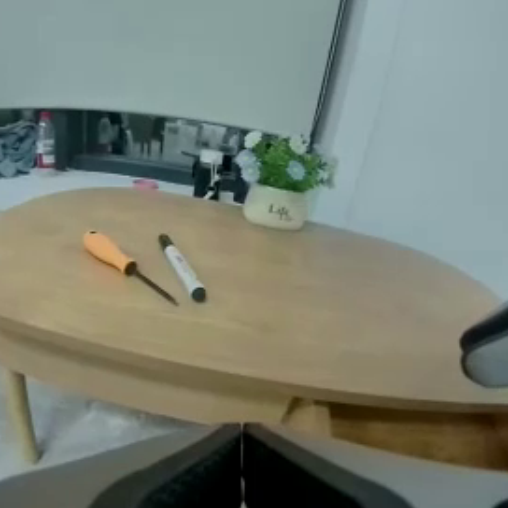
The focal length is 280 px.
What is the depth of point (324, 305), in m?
0.326
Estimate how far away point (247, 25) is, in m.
0.653
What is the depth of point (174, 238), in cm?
41.6
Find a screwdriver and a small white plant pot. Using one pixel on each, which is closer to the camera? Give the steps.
Screwdriver: at (98, 245), depth ~ 31.3 cm
Small white plant pot: at (277, 208), depth ~ 51.9 cm
Comparison: 31.3 < 51.9
Closer to the camera: screwdriver
